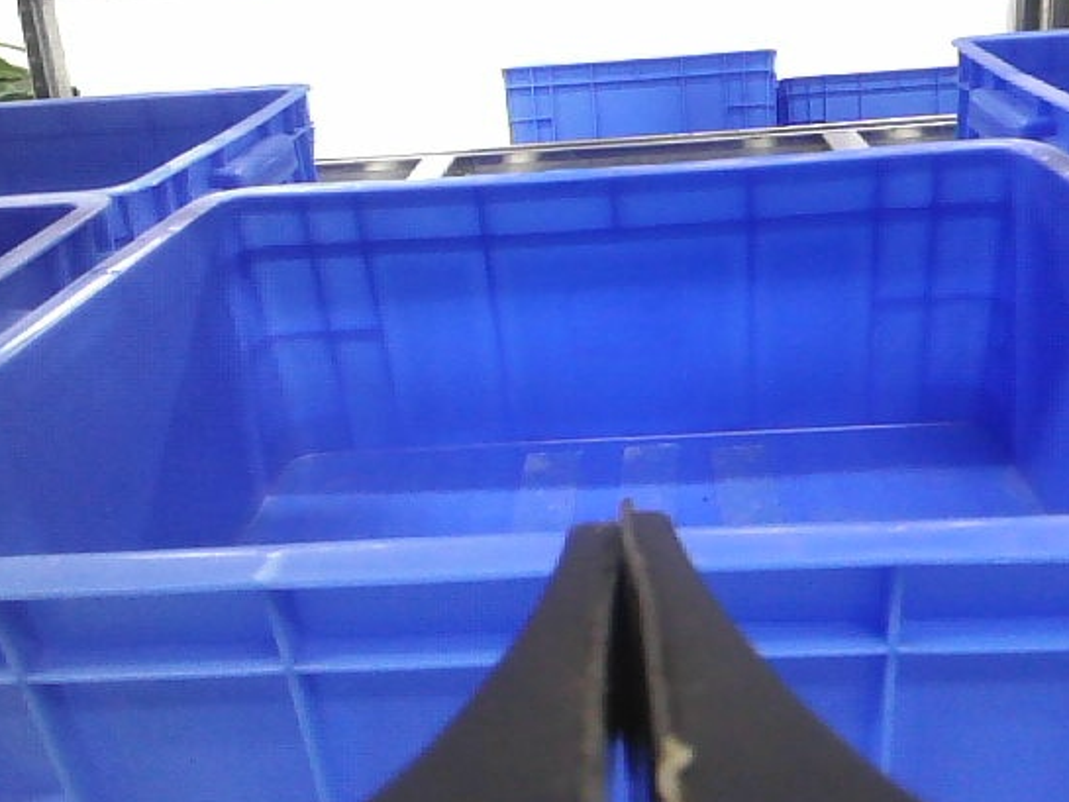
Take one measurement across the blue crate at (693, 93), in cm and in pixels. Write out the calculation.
Physical size ~ 41.7 cm
Opposite edges: (509, 106), (775, 87)
Size in the image = sqrt((775 - 509)**2 + (106 - 87)**2) = 267 px
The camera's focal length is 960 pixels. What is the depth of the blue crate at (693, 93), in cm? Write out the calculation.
Depth = focal length * physical size / size in the image = 960 * 41.7 / 267 = 149.9 cm
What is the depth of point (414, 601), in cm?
21.9
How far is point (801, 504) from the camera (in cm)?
48.9
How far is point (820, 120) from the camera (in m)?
1.82
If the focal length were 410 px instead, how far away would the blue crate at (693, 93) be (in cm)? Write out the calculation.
Depth = focal length * physical size / size in the image = 410 * 41.7 / 267 = 64.0 cm
